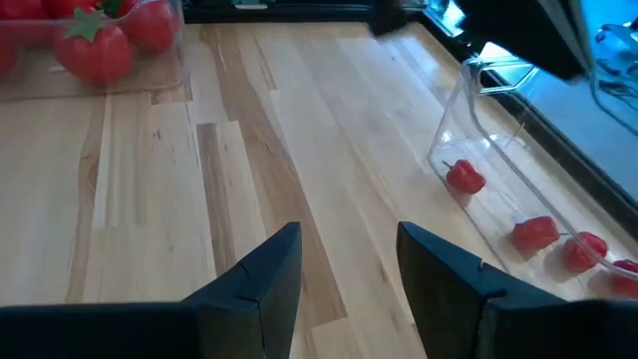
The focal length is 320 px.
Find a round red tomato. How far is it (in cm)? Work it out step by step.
Position in the image: (150, 24)
Edge pixels: (122, 26), (178, 26)
Size in the image = 178 - 122 = 56 px
Real size ≈ 5.8 cm
Depth = focal length × real size / size in the image = 320 × 5.8 / 56 = 33.1 cm
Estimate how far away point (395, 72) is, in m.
0.471
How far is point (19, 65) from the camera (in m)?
0.301
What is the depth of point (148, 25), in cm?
33.3
